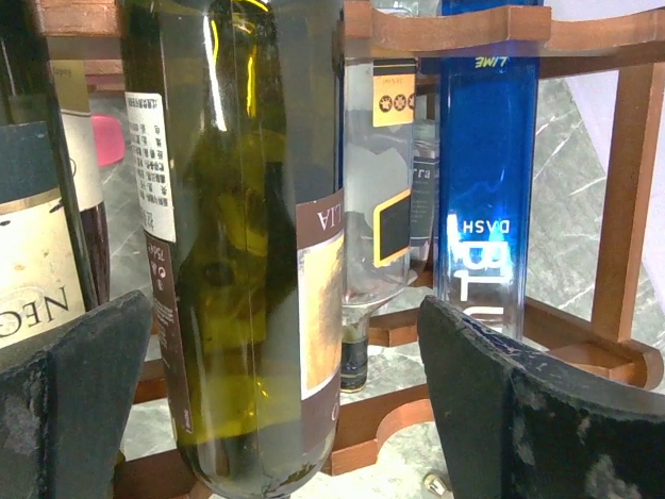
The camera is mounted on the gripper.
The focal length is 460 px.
To reach the wine bottle at (231, 51), which way would the blue bottle at (488, 84) need to slide across the image, right or left? Answer in JSON.
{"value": "left"}
After a forward step of 0.081 metres, would the gripper's fingertips sit beyond the wine bottle at (231, 51)? Answer in JSON.
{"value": true}
Is the rack at (632, 44) too far for the gripper's fingertips, given they can travel 0.11 metres at most? Answer in JSON.
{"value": true}
Compared with the wine bottle at (231, 51), is the blue bottle at (488, 84) closer to the camera or farther from it? Answer in JSON.
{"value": "farther"}
